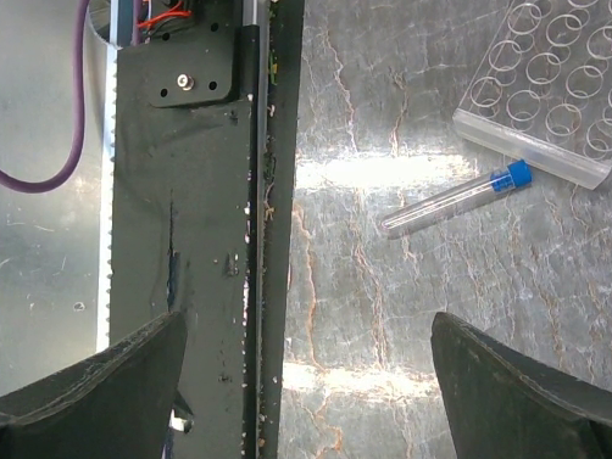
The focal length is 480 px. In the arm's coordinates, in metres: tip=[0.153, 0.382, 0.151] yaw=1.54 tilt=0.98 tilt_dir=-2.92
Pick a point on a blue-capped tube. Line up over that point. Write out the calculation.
Blue-capped tube: at (490, 186)
Where the gripper would land: (392, 310)
Offset right in the image ≈ 0.057 m
Offset up in the image ≈ 0.068 m
Image right, in the arm's axes = (cos(yaw), sin(yaw)) = (cos(1.54), sin(1.54)) = (0.031, 1.000)
Image up, in the arm's axes = (-sin(yaw), cos(yaw)) = (-1.000, 0.031)
Move = offset right × image right + offset up × image up = 0.057 × (0.031, 1.000) + 0.068 × (-1.000, 0.031) = (-0.066, 0.059) m
Target = tip + move = (0.153, 0.382) + (-0.066, 0.059) = (0.087, 0.441) m
Distance to move = √((-0.066)² + 0.059²) = 0.089 m
Lined up before moving (within 0.02 m)? 0.089 ≥ 0.02, so no
